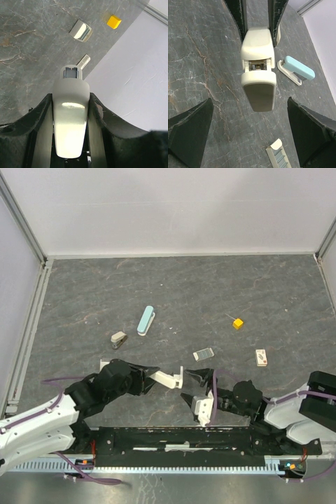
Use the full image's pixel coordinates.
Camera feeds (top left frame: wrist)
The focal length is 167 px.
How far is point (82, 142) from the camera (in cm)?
15.9
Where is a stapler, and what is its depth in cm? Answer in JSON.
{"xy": [71, 110], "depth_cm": 12.8}
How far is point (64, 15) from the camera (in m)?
0.241
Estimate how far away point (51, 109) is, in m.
0.125
